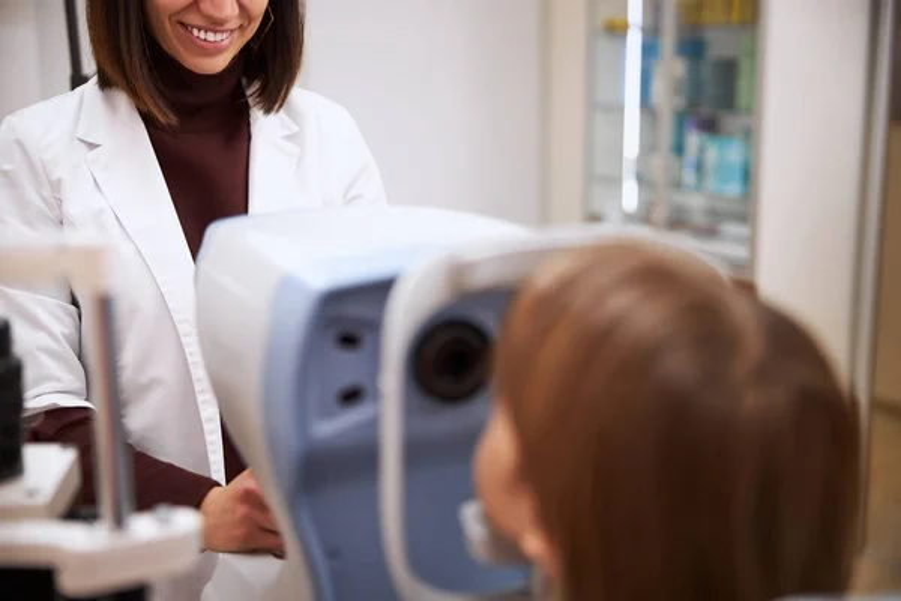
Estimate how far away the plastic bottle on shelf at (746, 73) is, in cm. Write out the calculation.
Edge pixels: (748, 36), (745, 112)
Actual span ≈ 23.7 cm
Span in pixels = √((748 − 745)² + (112 − 36)²) = 76 px
Focal length ≈ 1000 px
Depth = focal length × actual span / span in pixels = 1000 × 23.7 / 76 = 311.8 cm
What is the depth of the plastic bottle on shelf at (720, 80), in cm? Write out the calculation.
Edge pixels: (721, 57), (718, 110)
Actual span ≈ 17.0 cm
Span in pixels = √((721 − 718)² + (110 − 57)²) = 53 px
Depth = focal length × actual span / span in pixels = 1000 × 17.0 / 53 = 320.8 cm
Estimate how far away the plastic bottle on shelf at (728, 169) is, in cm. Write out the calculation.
Edge pixels: (726, 134), (726, 196)
Actual span ≈ 20.0 cm
Span in pixels = 196 − 134 = 62 px
Depth = focal length × actual span / span in pixels = 1000 × 20.0 / 62 = 322.6 cm
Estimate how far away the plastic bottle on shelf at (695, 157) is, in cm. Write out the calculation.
Edge pixels: (700, 116), (685, 189)
Actual span ≈ 24.9 cm
Span in pixels = √((700 − 685)² + (189 − 116)²) = 75 px
Depth = focal length × actual span / span in pixels = 1000 × 24.9 / 75 = 332.0 cm
